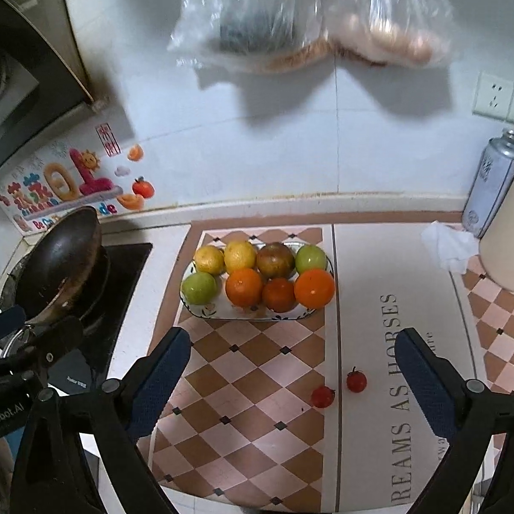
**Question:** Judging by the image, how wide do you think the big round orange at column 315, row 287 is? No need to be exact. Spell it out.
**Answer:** Six centimetres.

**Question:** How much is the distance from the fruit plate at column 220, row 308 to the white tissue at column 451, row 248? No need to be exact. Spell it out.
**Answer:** Forty-five centimetres.

